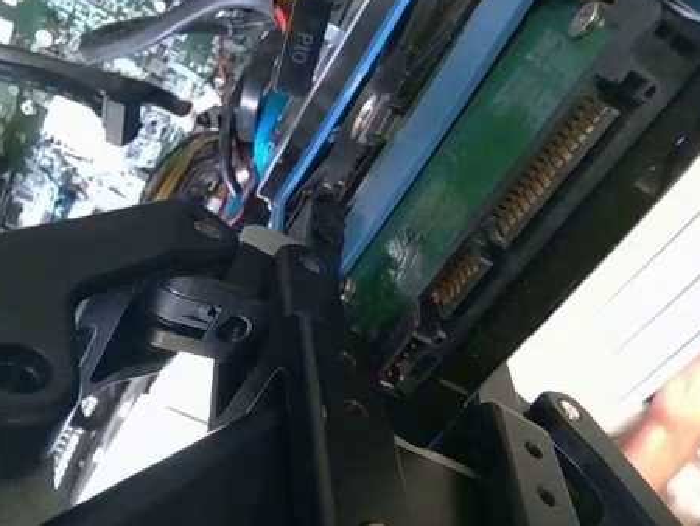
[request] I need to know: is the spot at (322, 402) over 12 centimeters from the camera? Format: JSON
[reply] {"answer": false}
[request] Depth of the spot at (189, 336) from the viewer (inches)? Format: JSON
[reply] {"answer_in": 4.0}
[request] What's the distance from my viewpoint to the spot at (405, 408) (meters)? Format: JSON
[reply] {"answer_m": 0.111}
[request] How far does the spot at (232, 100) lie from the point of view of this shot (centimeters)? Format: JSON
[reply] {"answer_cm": 26.3}
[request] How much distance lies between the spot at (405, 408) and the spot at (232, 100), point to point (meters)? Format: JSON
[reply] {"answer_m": 0.190}
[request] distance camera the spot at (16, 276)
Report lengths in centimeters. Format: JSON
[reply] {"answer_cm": 7.5}
